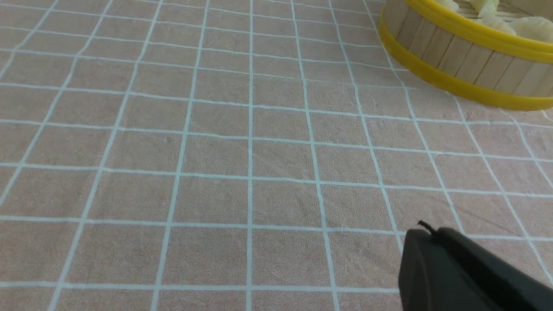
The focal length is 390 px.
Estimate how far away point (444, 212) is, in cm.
27.2
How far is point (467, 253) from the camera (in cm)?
10.0
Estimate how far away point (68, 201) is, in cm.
23.4
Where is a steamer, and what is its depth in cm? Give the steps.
Pixel: (453, 56)
Edges: (454, 94), (480, 23)
Size in pixels = √((480 − 454)² + (94 − 23)²) = 76 px
True size ≈ 6.7 cm
Depth = focal length × true size ÷ size in pixels = 390 × 6.7 ÷ 76 = 34.4 cm
